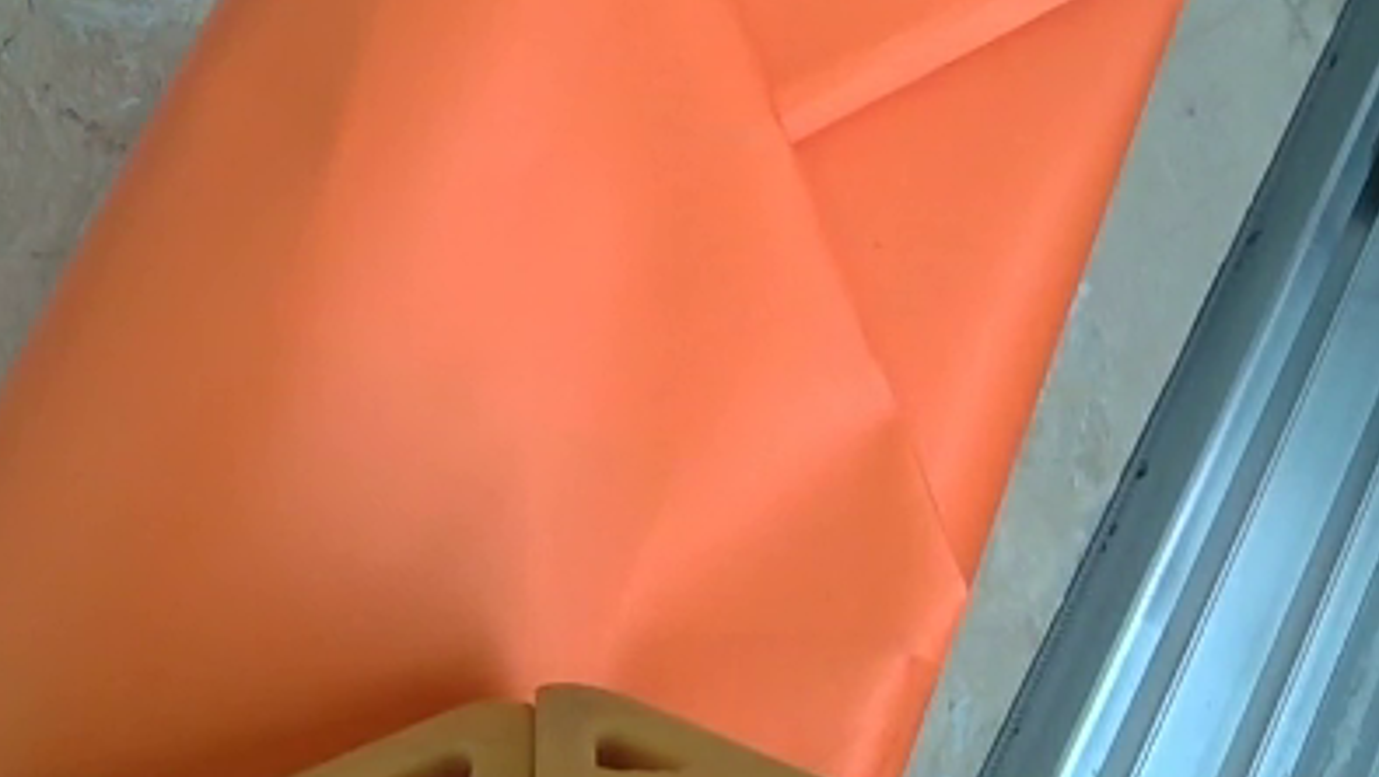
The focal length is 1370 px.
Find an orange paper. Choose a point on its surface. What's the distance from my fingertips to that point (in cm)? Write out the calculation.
Where the fingertips would meet: at (529, 751), depth ≈ 9.4 cm
Orange paper: at (568, 288), depth ≈ 9.4 cm
Forward = object depth - fingertip depth = 9.4 - 9.4 = 0.0 cm
Right of the fingertips ≈ 0.3 cm
Down from the fingertips ≈ -3.2 cm
Distance = sqrt(forward^2 + right^2 + down^2) = sqrt(0.0^2 + 0.3^2 + (-3.2)^2) = 3.2 cm
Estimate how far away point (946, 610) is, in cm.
10.1
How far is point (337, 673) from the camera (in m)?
0.088
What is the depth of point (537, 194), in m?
0.093
